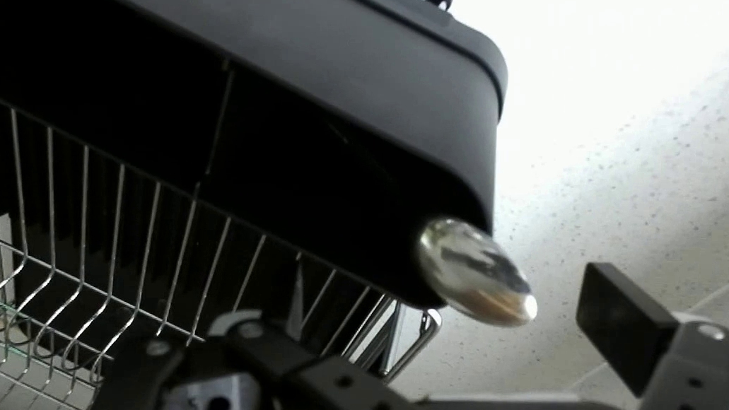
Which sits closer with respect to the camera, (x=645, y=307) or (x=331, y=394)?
(x=331, y=394)

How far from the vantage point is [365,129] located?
0.515 feet

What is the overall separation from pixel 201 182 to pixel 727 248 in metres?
0.356

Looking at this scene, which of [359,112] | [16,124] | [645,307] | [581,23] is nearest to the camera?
[645,307]

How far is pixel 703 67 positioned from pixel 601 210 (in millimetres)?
107

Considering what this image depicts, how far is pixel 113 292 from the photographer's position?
0.413 m

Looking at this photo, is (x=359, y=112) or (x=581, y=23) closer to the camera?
(x=359, y=112)

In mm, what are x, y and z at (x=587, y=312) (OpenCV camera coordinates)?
(67, 32, 158)

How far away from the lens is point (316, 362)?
9.5cm

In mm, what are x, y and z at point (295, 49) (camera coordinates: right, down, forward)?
(-23, -52, 174)

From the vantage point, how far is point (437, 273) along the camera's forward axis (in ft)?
0.560

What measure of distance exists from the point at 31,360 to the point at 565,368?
53.4cm

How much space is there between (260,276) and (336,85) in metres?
0.222

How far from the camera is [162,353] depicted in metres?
0.102

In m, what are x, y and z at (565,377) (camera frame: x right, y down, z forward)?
(0.180, 0.156, 0.470)

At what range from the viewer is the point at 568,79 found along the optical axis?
1.065 ft

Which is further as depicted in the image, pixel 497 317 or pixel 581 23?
pixel 581 23

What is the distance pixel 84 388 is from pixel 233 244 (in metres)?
0.314

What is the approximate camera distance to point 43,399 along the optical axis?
29.78 inches

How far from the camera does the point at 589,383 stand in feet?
1.517

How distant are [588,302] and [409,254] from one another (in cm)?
5.9

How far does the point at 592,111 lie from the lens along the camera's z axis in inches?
13.10

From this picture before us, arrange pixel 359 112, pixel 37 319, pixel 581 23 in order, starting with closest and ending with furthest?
pixel 359 112 < pixel 581 23 < pixel 37 319
